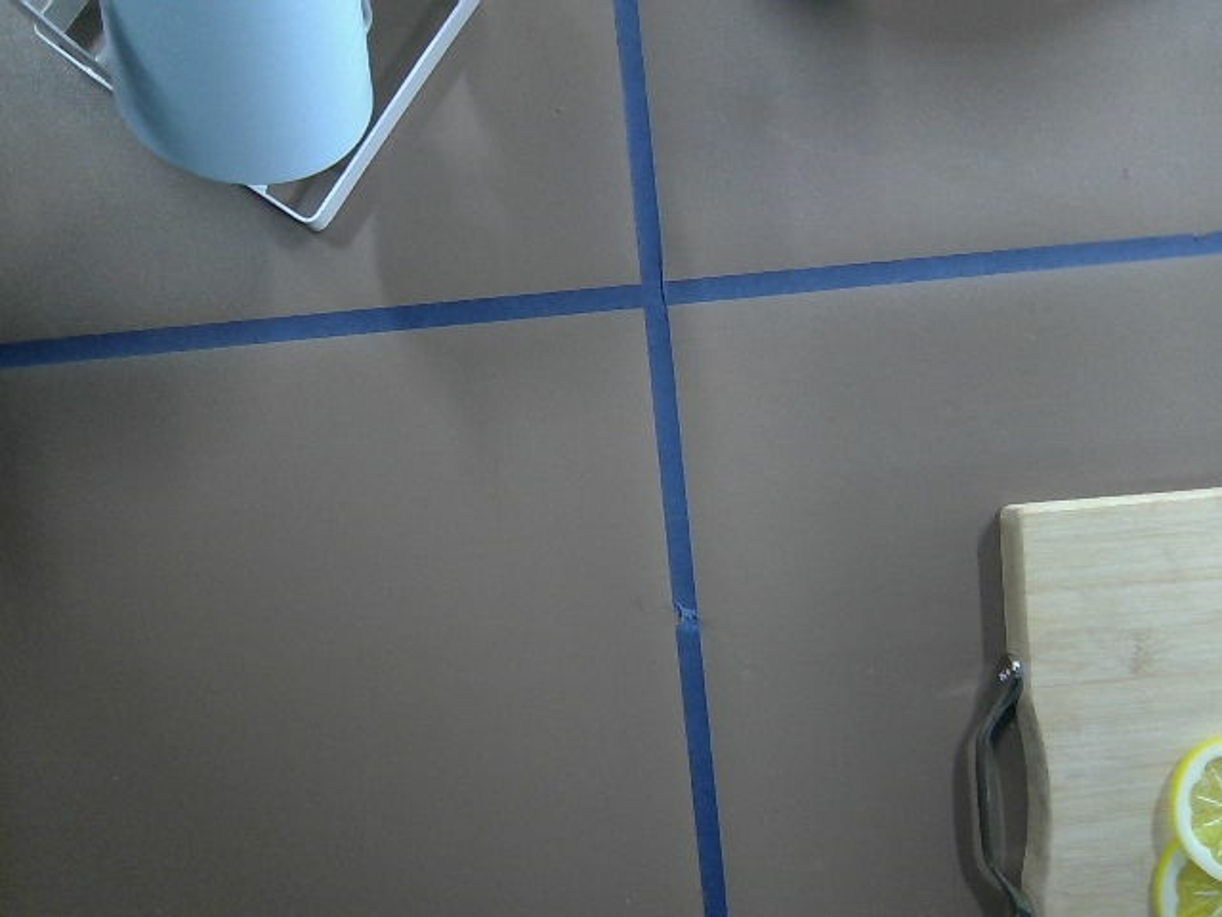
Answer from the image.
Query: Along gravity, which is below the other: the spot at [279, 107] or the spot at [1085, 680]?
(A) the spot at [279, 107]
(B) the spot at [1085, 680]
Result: B
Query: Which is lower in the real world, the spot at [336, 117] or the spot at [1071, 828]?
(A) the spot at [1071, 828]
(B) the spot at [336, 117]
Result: A
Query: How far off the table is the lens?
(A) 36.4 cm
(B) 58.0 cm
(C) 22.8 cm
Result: A
